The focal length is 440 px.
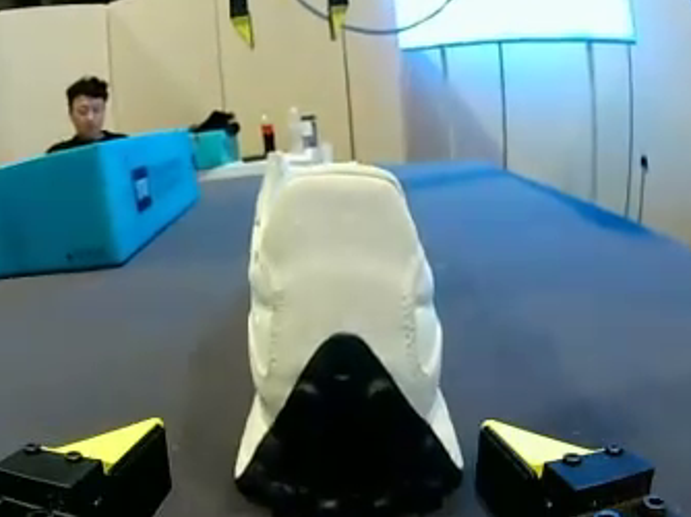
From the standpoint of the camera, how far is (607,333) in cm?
25.1

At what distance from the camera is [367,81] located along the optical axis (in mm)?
2185

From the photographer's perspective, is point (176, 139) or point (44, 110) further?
point (44, 110)

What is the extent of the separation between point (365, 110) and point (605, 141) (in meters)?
1.368

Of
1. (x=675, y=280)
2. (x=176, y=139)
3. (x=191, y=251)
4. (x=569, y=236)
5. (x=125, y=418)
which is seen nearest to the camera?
(x=125, y=418)

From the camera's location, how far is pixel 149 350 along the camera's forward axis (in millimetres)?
271

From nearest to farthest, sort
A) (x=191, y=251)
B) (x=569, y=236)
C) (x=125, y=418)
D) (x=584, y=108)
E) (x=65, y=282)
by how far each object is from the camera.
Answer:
(x=125, y=418) < (x=65, y=282) < (x=569, y=236) < (x=191, y=251) < (x=584, y=108)

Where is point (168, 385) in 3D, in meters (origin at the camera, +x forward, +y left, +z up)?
(0.233, 0.102, -0.074)

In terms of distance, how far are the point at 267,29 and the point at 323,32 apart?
32.8 cm

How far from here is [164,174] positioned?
613 mm

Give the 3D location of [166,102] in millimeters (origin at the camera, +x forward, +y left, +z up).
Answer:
(2419, 1093, 969)

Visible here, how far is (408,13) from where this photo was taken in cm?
174.5

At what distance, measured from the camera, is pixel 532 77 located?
6.501ft

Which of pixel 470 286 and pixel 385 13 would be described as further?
pixel 385 13

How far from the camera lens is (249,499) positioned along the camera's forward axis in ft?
0.504

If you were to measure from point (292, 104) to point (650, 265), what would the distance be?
2.211 metres

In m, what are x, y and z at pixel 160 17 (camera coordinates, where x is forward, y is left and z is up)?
(2.262, 1.139, 1.516)

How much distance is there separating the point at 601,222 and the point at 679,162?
230.1 centimetres

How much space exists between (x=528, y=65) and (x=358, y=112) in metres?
0.948

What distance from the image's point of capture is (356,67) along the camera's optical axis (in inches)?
85.36

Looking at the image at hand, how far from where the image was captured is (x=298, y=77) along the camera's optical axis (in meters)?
2.248

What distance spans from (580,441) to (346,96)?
227.5 cm

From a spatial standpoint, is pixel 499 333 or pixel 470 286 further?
pixel 470 286
